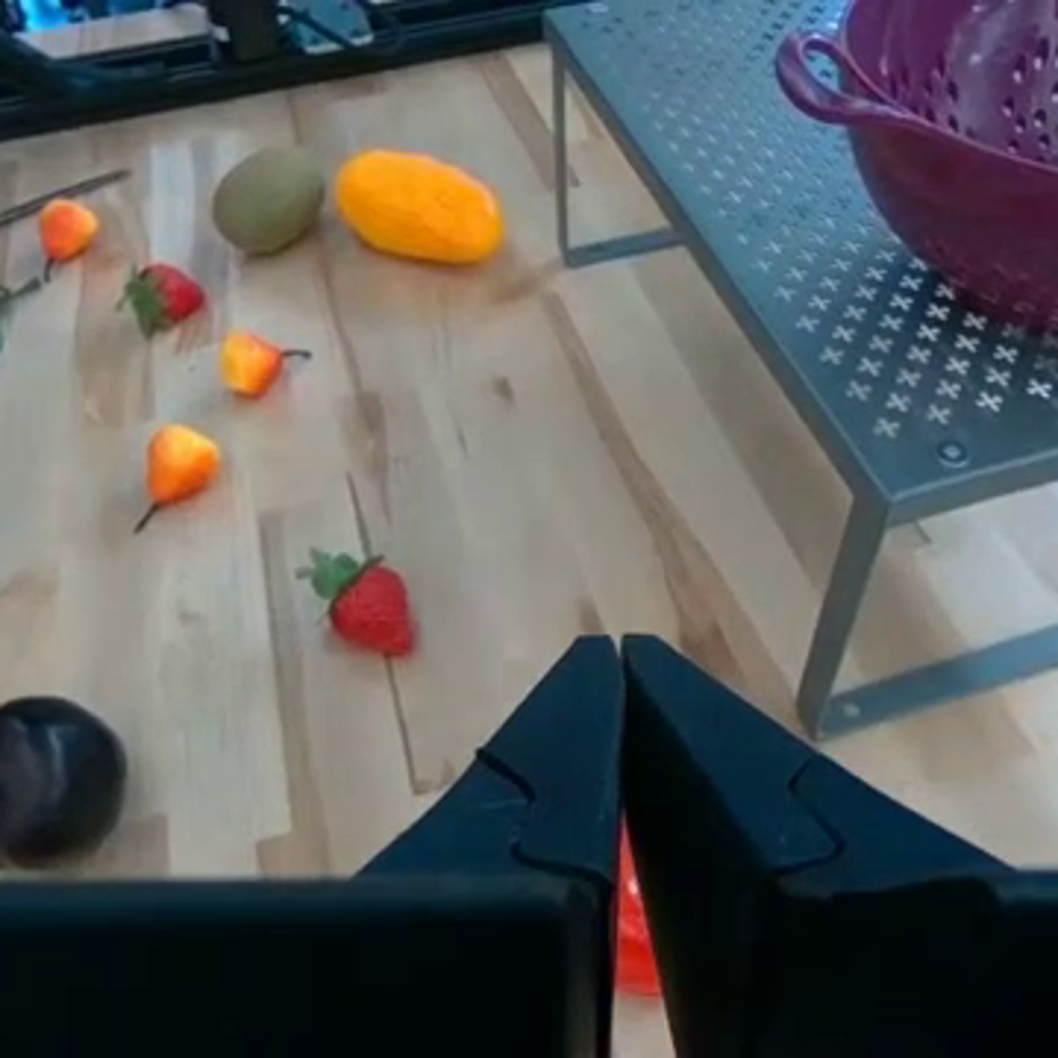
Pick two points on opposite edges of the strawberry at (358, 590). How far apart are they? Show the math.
Actual size ≈ 4.9 cm
Edges: (334, 557), (402, 653)
Size in the image = √((402 - 334)² + (653 - 557)²) = 118 px
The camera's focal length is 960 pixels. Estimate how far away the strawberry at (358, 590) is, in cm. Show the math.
Distance = focal length · actual size / size in the image = 960 · 4.9 / 118 = 39.9 cm
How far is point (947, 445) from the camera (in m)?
0.257
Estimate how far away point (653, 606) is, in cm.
39.2
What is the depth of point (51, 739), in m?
0.313
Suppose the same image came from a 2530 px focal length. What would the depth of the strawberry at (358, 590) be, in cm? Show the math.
Distance = focal length · actual size / size in the image = 2530 · 4.9 / 118 = 105.1 cm
